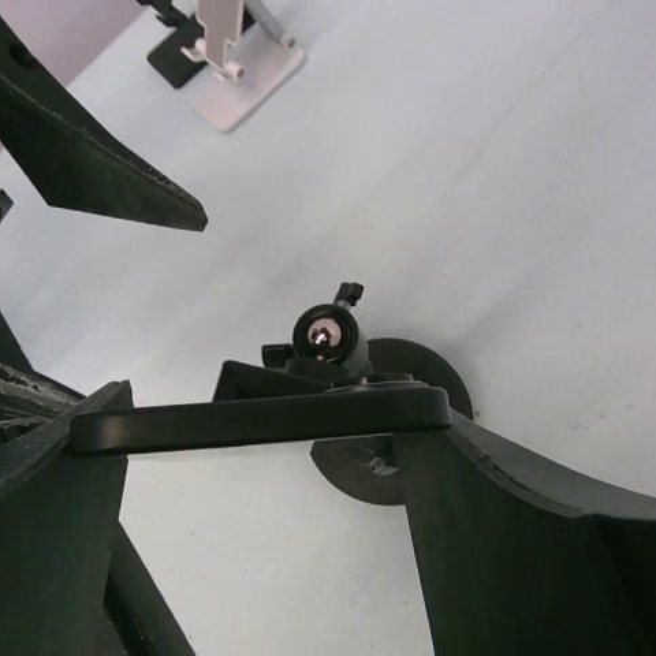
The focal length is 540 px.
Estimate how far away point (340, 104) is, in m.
0.469
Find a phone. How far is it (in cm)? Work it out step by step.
Pixel: (261, 418)
Edge pixels: (70, 434), (447, 403)
Size in the image = √((447 - 70)² + (434 - 403)²) = 378 px
Actual size ≈ 7.5 cm
Distance from the camera = focal length · actual size / size in the image = 540 · 7.5 / 378 = 10.7 cm
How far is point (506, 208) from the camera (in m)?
0.382
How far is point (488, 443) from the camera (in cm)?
9.8
